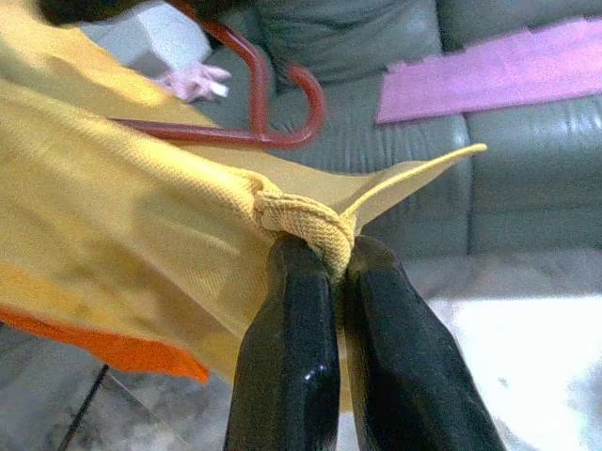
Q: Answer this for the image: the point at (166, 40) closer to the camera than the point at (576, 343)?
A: No.
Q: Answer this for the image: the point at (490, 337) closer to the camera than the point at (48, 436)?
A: Yes.
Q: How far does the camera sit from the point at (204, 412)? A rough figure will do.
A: It's 94 centimetres away.
